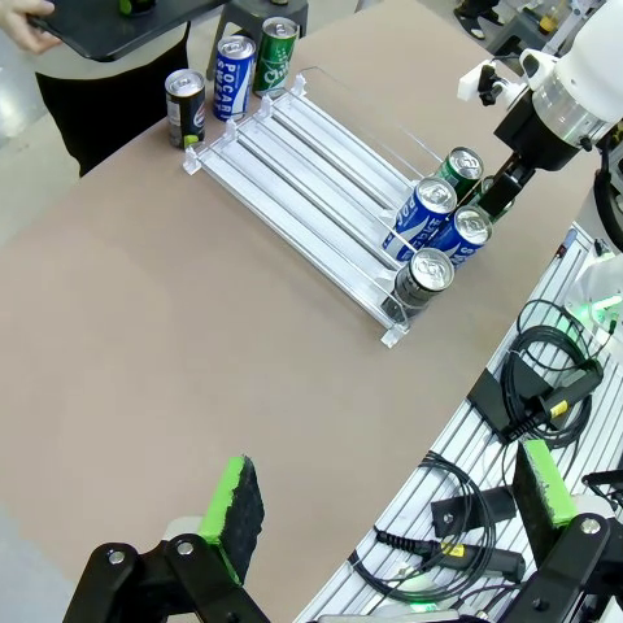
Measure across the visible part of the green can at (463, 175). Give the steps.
Real span ≈ 5.1 cm
Edges: (444, 159), (475, 185)
Apparent span = √((475 - 444)² + (185 - 159)²) = 40 px
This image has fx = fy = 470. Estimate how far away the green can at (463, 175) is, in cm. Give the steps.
Depth = focal length · real span / apparent span = 470 · 5.1 / 40 = 59.9 cm
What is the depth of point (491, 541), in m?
0.668
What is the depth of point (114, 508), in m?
0.456
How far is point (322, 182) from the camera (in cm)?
65.7
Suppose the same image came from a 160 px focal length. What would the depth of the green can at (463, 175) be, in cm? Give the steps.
Depth = focal length · real span / apparent span = 160 · 5.1 / 40 = 20.4 cm
